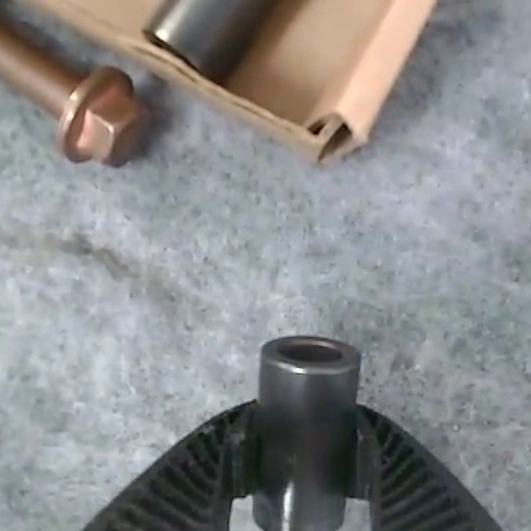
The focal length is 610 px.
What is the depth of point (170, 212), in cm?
13.4
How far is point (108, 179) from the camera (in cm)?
13.3
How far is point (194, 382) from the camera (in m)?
0.136
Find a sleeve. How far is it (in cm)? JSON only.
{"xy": [309, 406], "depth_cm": 11.1}
